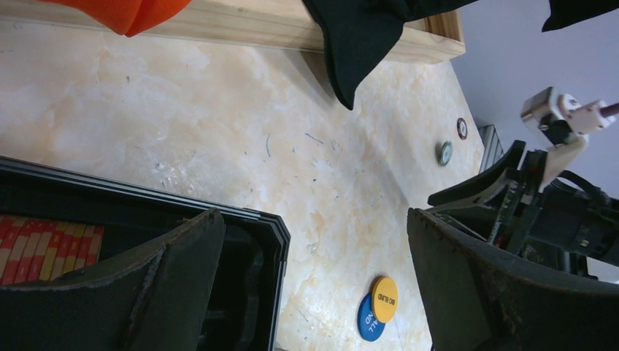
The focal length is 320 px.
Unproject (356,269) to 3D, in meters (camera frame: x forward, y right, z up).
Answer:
(0.326, 0.043, -0.097)

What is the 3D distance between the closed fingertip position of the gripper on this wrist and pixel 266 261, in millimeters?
66

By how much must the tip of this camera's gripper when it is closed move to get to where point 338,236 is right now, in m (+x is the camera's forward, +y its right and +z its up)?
(0.161, 0.023, -0.040)

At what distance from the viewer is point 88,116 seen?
0.573ft

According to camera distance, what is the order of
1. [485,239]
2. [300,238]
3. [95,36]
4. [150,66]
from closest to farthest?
[95,36] < [150,66] < [300,238] < [485,239]

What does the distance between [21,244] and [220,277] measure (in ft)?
0.354

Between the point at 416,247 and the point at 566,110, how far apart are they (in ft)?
0.657

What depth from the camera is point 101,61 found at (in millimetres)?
181

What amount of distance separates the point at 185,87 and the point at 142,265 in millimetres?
164

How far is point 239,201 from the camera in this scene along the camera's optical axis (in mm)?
238

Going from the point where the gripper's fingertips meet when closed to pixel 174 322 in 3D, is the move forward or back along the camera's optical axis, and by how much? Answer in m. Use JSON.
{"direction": "back", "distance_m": 0.052}

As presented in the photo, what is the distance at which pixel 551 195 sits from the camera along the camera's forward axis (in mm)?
277

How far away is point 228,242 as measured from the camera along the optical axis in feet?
0.623

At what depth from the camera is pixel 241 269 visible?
196 mm

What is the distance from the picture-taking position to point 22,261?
0.384 ft

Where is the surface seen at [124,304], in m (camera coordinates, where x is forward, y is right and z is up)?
(0.072, -0.044, -0.030)

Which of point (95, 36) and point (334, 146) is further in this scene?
point (334, 146)

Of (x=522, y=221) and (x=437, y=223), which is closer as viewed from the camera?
(x=437, y=223)

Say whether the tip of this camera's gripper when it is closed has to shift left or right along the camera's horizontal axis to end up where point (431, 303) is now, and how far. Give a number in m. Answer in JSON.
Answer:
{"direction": "right", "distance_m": 0.044}

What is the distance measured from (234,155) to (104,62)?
0.098 metres

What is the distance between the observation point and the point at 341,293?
308 millimetres

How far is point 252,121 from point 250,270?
0.385ft

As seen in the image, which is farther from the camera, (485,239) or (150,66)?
(485,239)

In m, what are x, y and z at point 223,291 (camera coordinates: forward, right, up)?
(0.200, -0.058, -0.074)

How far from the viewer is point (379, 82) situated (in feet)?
1.274

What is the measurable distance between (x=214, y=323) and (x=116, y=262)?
126 millimetres

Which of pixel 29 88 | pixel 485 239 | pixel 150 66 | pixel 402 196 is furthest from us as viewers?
pixel 402 196
